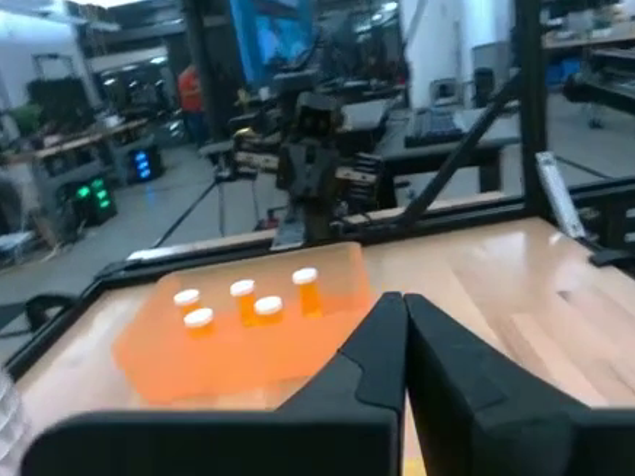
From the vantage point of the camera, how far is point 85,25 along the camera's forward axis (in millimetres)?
4996

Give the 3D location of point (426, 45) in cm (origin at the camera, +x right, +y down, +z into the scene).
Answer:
(106.9, -189.1, 452.6)

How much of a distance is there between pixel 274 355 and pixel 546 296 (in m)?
0.312

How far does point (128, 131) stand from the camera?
5285 millimetres

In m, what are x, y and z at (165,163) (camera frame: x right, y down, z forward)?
(-1.706, -0.843, 5.504)

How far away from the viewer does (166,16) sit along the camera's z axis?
5.188 m

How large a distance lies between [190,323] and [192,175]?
204.88 inches

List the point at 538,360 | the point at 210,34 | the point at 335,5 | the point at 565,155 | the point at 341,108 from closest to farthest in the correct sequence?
the point at 538,360
the point at 341,108
the point at 210,34
the point at 565,155
the point at 335,5

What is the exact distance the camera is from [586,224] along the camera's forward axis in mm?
762

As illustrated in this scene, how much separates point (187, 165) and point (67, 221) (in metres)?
1.589

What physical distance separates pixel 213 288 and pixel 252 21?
824mm

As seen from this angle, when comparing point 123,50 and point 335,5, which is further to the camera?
point 123,50

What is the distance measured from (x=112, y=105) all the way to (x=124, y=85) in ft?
0.824

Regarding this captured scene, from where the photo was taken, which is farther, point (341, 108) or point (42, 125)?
point (42, 125)

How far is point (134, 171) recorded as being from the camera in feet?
17.585

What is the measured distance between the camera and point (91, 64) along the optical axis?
5062 mm

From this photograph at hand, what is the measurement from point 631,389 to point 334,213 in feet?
1.640

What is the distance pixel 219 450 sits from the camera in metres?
0.037

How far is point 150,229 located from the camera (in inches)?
174.94

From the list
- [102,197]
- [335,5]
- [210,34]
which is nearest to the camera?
[210,34]

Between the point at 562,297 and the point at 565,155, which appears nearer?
the point at 562,297

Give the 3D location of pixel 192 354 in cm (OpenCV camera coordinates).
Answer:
(-11.6, 11.0, 45.8)

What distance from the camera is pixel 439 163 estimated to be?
3.612 ft
